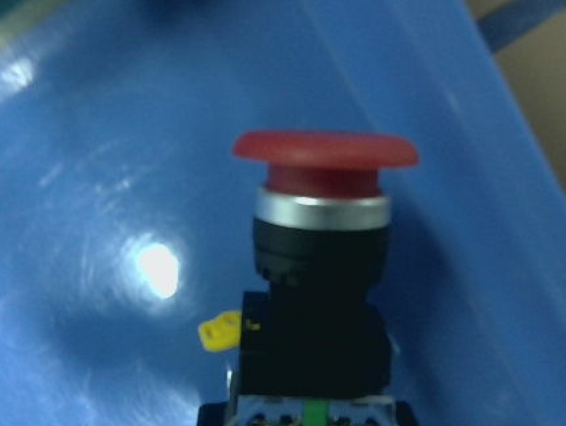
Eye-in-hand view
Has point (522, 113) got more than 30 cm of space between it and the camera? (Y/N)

N.

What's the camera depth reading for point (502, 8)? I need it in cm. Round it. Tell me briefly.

Around 19 cm.

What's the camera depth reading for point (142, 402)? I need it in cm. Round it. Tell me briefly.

Around 19 cm.

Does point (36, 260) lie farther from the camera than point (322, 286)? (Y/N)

Y.

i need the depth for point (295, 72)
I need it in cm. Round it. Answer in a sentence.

Point (295, 72) sits about 18 cm away.

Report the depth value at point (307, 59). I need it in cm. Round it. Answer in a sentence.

The depth is 18 cm.

